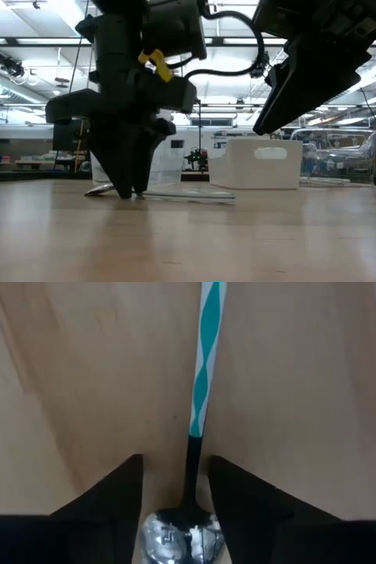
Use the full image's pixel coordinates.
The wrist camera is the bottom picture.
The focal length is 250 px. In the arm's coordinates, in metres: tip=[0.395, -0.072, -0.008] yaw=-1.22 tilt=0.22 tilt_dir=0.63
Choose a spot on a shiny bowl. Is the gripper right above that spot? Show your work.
Shiny bowl: at (179, 536)
Going straight down, the gripper lands at: (180, 469)
Offset right in the picture ≈ 0.000 m
Offset up in the picture ≈ -0.024 m
Picture right, in the arm's axes = (cos(yaw), sin(yaw)) = (cos(-1.22), sin(-1.22)) = (0.344, -0.939)
Picture up, in the arm's axes = (-sin(yaw), cos(yaw)) = (0.939, 0.344)
Move = offset right · picture right + offset up · picture up = 0.000 · (0.344, -0.939) + (-0.024) · (0.939, 0.344) = (-0.023, -0.008) m
New position = tip + move = (0.395, -0.072) + (-0.023, -0.008) = (0.372, -0.080) m
Length of the move = √((-0.023)² + (-0.008)²) = 0.024 m
Lined up (within 0.02 m)? 0.024 ≥ 0.02, so no
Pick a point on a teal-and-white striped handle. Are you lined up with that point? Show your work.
Teal-and-white striped handle: at (207, 353)
Going straight down, the gripper lands at: (180, 469)
Offset right in the picture ≈ 0.009 m
Offset up in the picture ≈ 0.047 m
Picture right, in the arm's axes = (cos(yaw), sin(yaw)) = (cos(-1.22), sin(-1.22)) = (0.344, -0.939)
Picture up, in the arm's axes = (-sin(yaw), cos(yaw)) = (0.939, 0.344)
Move = offset right · picture right + offset up · picture up = 0.009 · (0.344, -0.939) + 0.047 · (0.939, 0.344) = (0.047, 0.008) m
New position = tip + move = (0.395, -0.072) + (0.047, 0.008) = (0.442, -0.064) m
Length of the move = √(0.047² + 0.008²) = 0.048 m
Lined up (within 0.02 m)? 0.048 ≥ 0.02, so no
